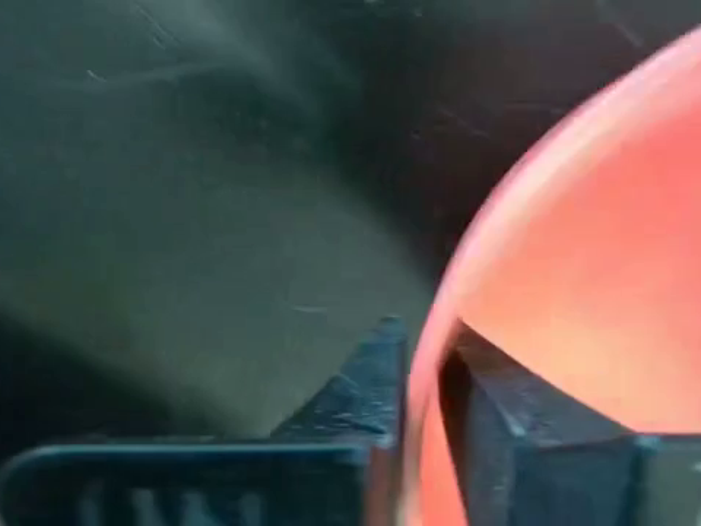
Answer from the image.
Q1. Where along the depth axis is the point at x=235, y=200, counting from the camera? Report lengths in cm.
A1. Relative to the camera, the point at x=235, y=200 sits at a depth of 13.7 cm.

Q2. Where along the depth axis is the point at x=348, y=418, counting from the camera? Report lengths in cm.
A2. Relative to the camera, the point at x=348, y=418 sits at a depth of 6.2 cm.

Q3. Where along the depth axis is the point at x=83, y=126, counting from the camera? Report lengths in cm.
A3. Relative to the camera, the point at x=83, y=126 sits at a depth of 13.3 cm.

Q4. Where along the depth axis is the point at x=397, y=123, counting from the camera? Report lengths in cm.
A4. Relative to the camera, the point at x=397, y=123 sits at a depth of 12.3 cm.

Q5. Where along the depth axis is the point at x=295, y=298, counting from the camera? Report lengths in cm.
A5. Relative to the camera, the point at x=295, y=298 sits at a depth of 15.0 cm.

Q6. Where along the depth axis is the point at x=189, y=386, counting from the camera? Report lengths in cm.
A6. Relative to the camera, the point at x=189, y=386 sits at a depth of 17.1 cm.

